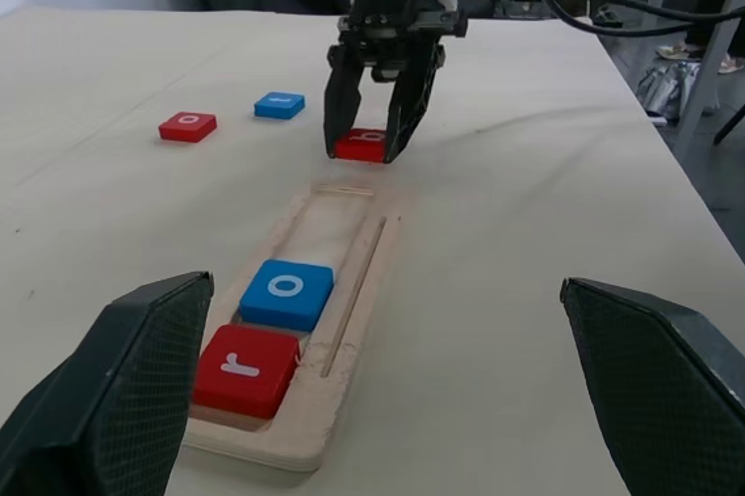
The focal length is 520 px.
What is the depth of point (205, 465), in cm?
16.3
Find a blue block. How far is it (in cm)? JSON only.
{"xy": [279, 103], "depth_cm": 40.6}
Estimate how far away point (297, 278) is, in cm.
22.4
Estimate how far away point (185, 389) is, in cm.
9.0
